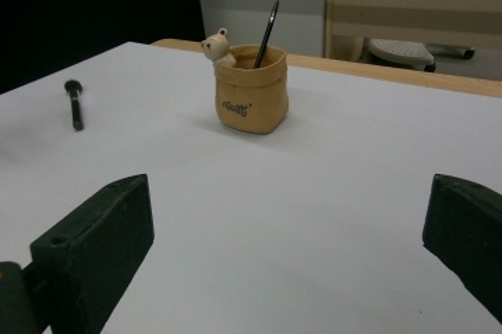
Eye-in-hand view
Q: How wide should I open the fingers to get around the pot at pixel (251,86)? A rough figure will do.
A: 7 cm.
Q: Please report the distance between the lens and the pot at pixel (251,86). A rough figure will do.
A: 30 cm.
